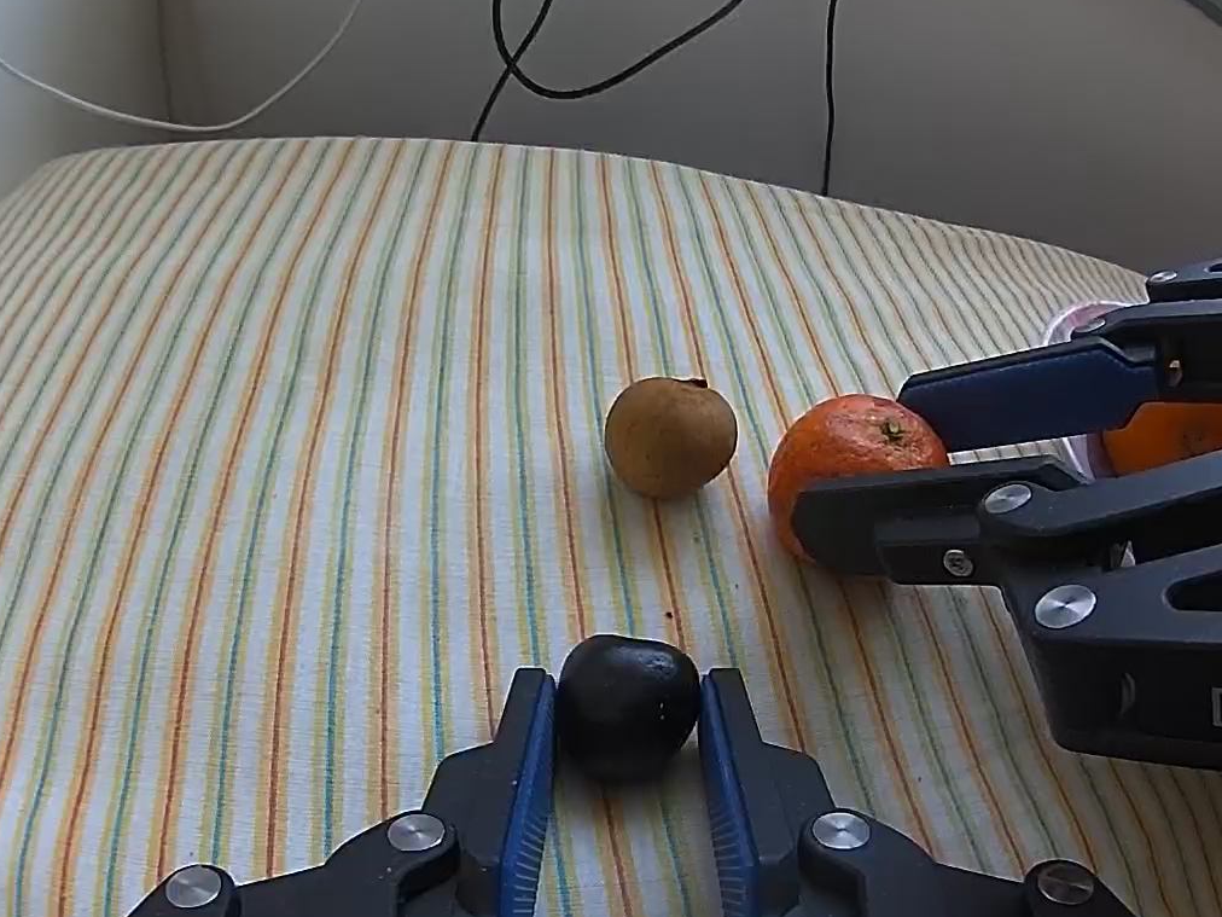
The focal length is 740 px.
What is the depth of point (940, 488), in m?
0.109
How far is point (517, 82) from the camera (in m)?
0.355
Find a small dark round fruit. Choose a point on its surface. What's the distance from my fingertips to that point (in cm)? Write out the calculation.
Where the fingertips would meet: pixel (625, 688), depth ≈ 13.1 cm
Small dark round fruit: pixel (626, 697), depth ≈ 11.4 cm
Ahead = object depth - fingertip depth = 11.4 - 13.1 = -1.7 cm
Right of the fingertips ≈ 0.0 cm
Down from the fingertips ≈ -0.3 cm
Total distance = √(ahead² + right² + down²) = √((-1.7)² + 0.0² + (-0.3)²) = 1.7 cm
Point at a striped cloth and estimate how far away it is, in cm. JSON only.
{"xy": [222, 485], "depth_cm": 14.2}
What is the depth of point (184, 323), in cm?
17.0
